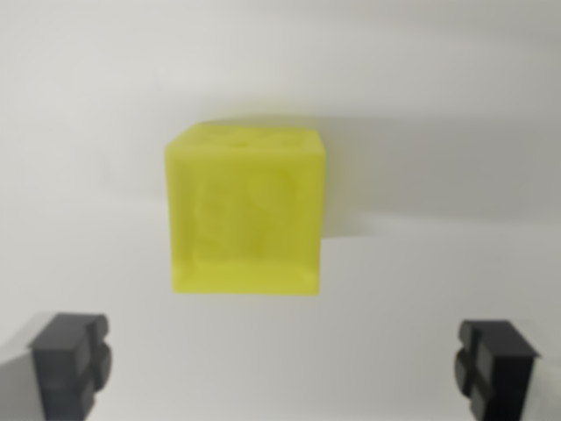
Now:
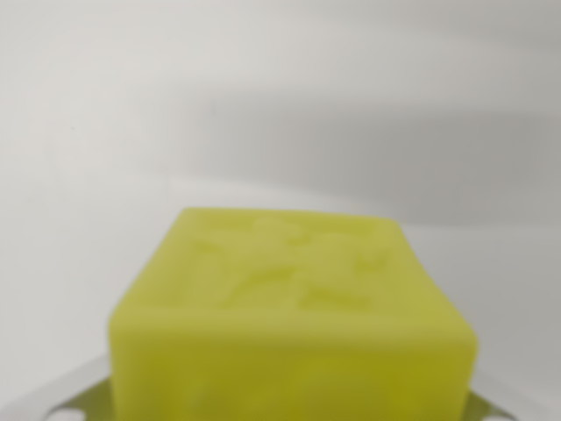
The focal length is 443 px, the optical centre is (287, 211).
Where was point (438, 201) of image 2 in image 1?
[430, 191]
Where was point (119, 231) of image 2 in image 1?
[54, 234]
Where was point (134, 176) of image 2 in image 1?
[67, 170]
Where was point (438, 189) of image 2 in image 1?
[429, 177]
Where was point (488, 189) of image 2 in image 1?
[489, 176]
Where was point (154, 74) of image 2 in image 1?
[83, 45]
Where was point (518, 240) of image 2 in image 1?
[525, 236]
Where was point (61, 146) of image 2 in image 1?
out of view
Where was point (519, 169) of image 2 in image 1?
[525, 151]
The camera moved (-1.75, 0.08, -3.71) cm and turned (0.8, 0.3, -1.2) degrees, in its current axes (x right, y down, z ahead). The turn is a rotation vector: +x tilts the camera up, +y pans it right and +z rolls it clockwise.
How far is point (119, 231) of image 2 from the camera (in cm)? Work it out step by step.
Match in image 1: (54, 234)
Lens distortion: small
Without the rotation = (54, 234) rotated by (-0.8, -0.3, 1.2) degrees = (50, 235)
Shift in x = 50 − 119 = -69 px
Pixels from centre = 50 − 287 = -237 px
Depth = (focal length × move right − pixels from centre × move ahead) ÷ shift = (443 × (-1.75) − (-237) × (-3.71)) ÷ (-69) = (-775.25 − 879.27) ÷ (-69) = -1654.52 ÷ (-69) = 24.0 cm
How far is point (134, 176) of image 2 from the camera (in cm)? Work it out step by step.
Match in image 1: (67, 170)
Lens distortion: small
Without the rotation = (67, 170) rotated by (-0.8, -0.3, 1.2) degrees = (65, 172)
Shift in x = 65 − 134 = -69 px
Pixels from centre = 65 − 287 = -222 px
Depth = (focal length × move right − pixels from centre × move ahead) ÷ shift = (443 × (-1.75) − (-222) × (-3.71)) ÷ (-69) = (-775.25 − 823.62) ÷ (-69) = -1598.87 ÷ (-69) = 23.2 cm
